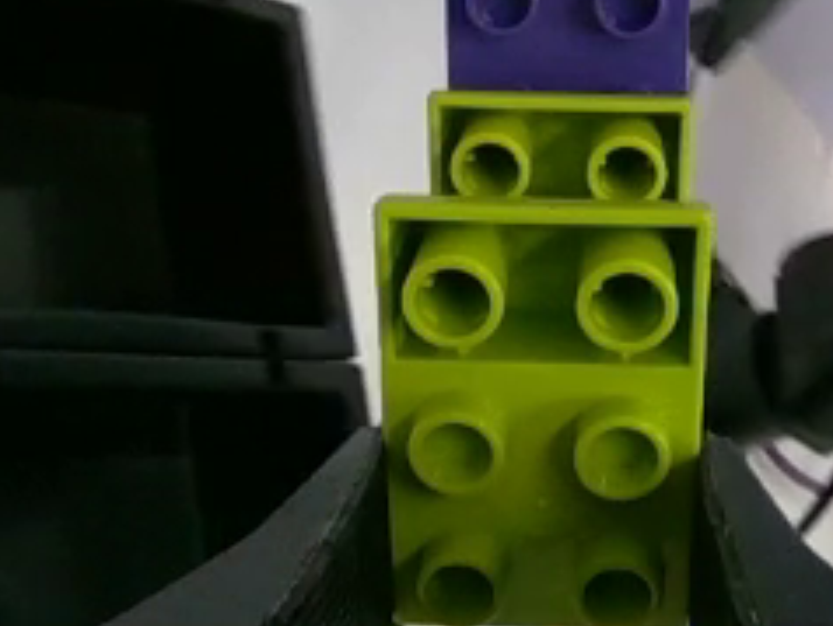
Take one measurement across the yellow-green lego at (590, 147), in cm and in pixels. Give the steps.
Actual span ≈ 3.0 cm
Opposite edges: (431, 144), (686, 150)
Span in the image = √((686 − 431)² + (150 − 144)²) = 255 px
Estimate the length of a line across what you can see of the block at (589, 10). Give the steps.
Actual span ≈ 2.9 cm
Opposite edges: (451, 6), (689, 13)
Span in the image = √((689 − 451)² + (13 − 6)²) = 238 px
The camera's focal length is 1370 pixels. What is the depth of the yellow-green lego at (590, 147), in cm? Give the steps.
Depth = focal length × actual span / span in the image = 1370 × 3.0 / 255 = 16.1 cm
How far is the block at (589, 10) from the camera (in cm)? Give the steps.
Depth = focal length × actual span / span in the image = 1370 × 2.9 / 238 = 16.7 cm
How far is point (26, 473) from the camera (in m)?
0.399
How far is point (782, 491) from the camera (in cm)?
75.2
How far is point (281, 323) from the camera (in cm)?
42.5
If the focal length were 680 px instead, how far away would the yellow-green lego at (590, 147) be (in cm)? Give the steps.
Depth = focal length × actual span / span in the image = 680 × 3.0 / 255 = 8.0 cm
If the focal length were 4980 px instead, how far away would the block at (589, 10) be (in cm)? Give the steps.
Depth = focal length × actual span / span in the image = 4980 × 2.9 / 238 = 60.7 cm
